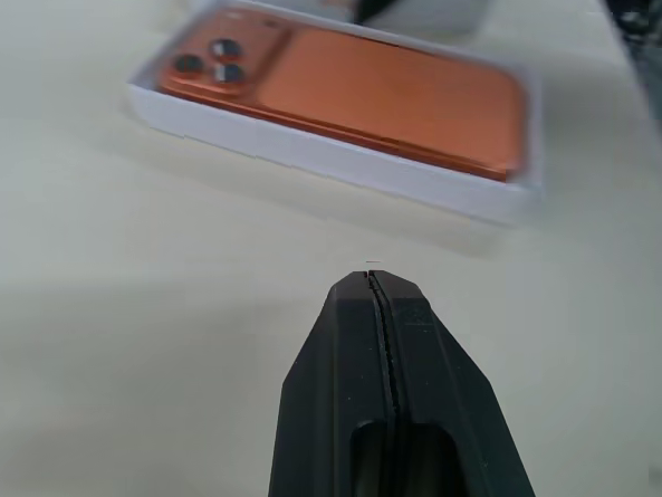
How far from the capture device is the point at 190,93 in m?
0.182

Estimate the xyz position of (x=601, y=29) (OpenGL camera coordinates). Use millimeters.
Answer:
(188, 153, -303)

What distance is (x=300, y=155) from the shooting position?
0.187 m

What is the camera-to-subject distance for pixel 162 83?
0.185m

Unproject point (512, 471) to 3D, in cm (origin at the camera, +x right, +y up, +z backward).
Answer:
(2.3, -2.8, -5.5)

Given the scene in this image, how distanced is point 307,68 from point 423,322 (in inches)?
6.22

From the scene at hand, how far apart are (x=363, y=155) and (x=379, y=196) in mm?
21

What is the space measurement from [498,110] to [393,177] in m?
0.058

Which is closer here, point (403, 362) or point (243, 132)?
point (403, 362)

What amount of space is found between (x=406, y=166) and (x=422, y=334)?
0.383ft

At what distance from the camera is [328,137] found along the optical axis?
0.584 ft

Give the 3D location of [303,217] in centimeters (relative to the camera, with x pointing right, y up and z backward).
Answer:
(-1.1, 1.3, -18.0)

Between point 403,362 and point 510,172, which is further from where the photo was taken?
point 510,172

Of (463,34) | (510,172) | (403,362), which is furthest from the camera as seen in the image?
(463,34)

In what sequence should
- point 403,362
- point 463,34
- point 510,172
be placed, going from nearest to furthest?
point 403,362
point 510,172
point 463,34

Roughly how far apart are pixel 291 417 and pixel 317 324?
0.020 m

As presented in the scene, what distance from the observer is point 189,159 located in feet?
0.630

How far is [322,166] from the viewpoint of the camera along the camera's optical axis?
18.9cm

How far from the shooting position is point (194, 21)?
21.2cm

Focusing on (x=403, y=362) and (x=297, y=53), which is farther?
(x=297, y=53)

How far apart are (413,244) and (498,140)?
0.184 feet

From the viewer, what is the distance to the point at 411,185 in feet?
0.602

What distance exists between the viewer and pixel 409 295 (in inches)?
3.06
